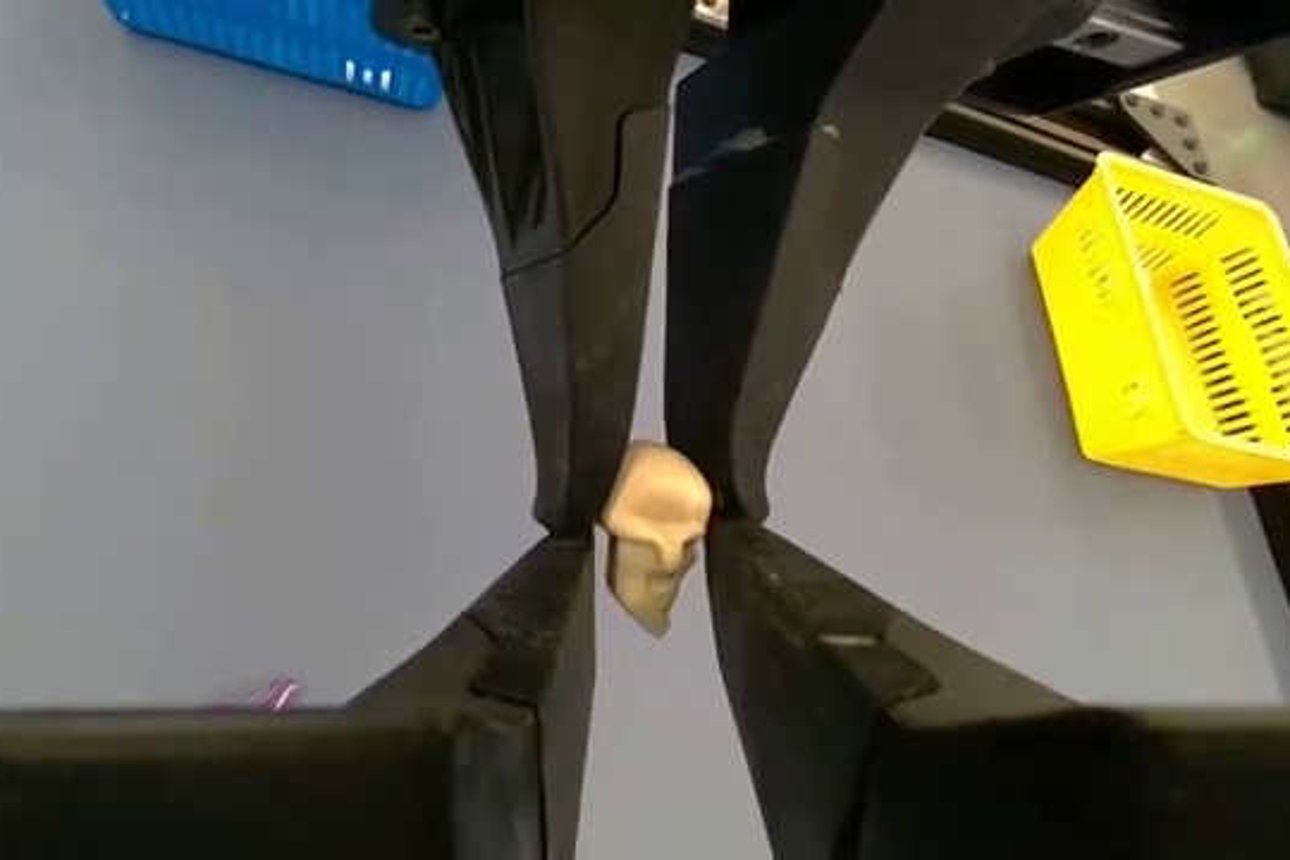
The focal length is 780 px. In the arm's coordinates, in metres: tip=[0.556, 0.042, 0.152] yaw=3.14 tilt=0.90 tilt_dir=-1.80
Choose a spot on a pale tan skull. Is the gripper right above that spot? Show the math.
Pale tan skull: at (653, 531)
Spot straight below the gripper: (651, 561)
Gap right in the image ≈ -0.003 m
Gap up in the image ≈ 0.000 m
Image right, in the arm's axes = (cos(yaw), sin(yaw)) = (cos(3.14), sin(3.14)) = (-1.000, 0.002)
Image up, in the arm's axes = (-sin(yaw), cos(yaw)) = (-0.002, -1.000)
Move = gap right × image right + gap up × image up = -0.003 × (-1.000, 0.002) + 0.000 × (-0.002, -1.000) = (0.003, 0.000) m
Target = tip + move = (0.556, 0.042) + (0.003, 0.000) = (0.559, 0.042) m
Length of the move = √(0.003² + 0.000²) = 0.003 m
Lined up (within 0.02 m)? 0.003 < 0.02, so yes
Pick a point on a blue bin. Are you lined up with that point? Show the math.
Blue bin: at (292, 46)
Spot straight below the gripper: (651, 561)
Gap right in the image ≈ -0.093 m
Gap up in the image ≈ 0.240 m
Image right, in the arm's axes = (cos(yaw), sin(yaw)) = (cos(3.14), sin(3.14)) = (-1.000, 0.002)
Image up, in the arm's axes = (-sin(yaw), cos(yaw)) = (-0.002, -1.000)
Move = gap right × image right + gap up × image up = -0.093 × (-1.000, 0.002) + 0.240 × (-0.002, -1.000) = (0.093, -0.240) m
Target = tip + move = (0.556, 0.042) + (0.093, -0.240) = (0.649, -0.198) m
Length of the move = √(0.093² + (-0.240)²) = 0.257 m
Lined up (within 0.02 m)? 0.257 ≥ 0.02, so no
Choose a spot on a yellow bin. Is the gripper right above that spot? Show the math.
Yellow bin: at (1209, 314)
Spot straight below the gripper: (651, 561)
Gap right in the image ≈ 0.372 m
Gap up in the image ≈ 0.216 m
Image right, in the arm's axes = (cos(yaw), sin(yaw)) = (cos(3.14), sin(3.14)) = (-1.000, 0.002)
Image up, in the arm's axes = (-sin(yaw), cos(yaw)) = (-0.002, -1.000)
Move = gap right × image right + gap up × image up = 0.372 × (-1.000, 0.002) + 0.216 × (-0.002, -1.000) = (-0.372, -0.215) m
Target = tip + move = (0.556, 0.042) + (-0.372, -0.215) = (0.184, -0.173) m
Length of the move = √((-0.372)² + (-0.215)²) = 0.430 m
Lined up (within 0.02 m)? 0.430 ≥ 0.02, so no
